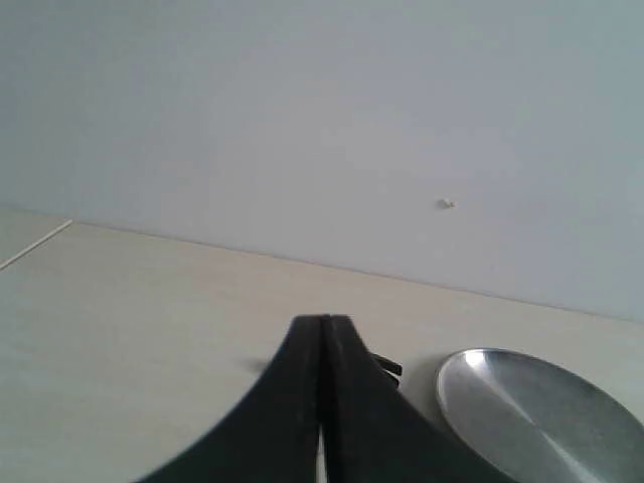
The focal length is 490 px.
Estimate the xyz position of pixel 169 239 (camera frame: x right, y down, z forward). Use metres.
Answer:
(-0.219, 0.030, 0.722)

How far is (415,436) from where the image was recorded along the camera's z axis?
7.0 centimetres

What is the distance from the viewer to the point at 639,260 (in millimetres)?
678

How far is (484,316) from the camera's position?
25.91 inches

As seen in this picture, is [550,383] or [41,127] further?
[41,127]

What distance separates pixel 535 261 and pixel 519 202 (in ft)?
0.301

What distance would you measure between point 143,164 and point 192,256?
0.143 meters

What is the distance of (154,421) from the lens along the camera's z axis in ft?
1.305

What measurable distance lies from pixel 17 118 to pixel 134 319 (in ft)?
1.159

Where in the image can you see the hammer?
[387, 367]

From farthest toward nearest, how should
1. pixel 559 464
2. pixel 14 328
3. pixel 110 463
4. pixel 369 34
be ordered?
pixel 369 34 > pixel 14 328 > pixel 559 464 > pixel 110 463

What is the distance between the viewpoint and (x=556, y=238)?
676mm

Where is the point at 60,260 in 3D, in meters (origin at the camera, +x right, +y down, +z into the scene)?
(-0.320, 0.051, 0.617)

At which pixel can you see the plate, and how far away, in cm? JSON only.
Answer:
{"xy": [538, 417], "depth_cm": 47.9}

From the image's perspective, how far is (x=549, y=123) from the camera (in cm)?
61.9

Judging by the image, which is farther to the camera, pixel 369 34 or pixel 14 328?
pixel 369 34

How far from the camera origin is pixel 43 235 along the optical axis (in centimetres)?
66.9

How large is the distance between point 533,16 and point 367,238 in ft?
1.113

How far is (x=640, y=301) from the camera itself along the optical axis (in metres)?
0.701
